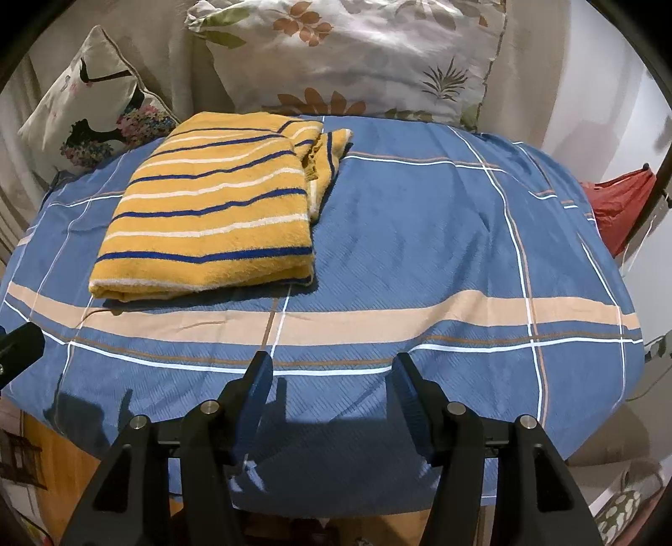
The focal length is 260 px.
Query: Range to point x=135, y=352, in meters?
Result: roughly 0.156 meters
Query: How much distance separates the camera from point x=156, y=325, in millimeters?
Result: roughly 168 millimeters
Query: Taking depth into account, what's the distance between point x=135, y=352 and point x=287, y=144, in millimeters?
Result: roughly 203 millimeters
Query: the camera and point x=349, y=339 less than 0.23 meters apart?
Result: yes
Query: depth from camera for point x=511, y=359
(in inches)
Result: roughly 6.2 inches
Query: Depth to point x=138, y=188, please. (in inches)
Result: roughly 6.8 inches
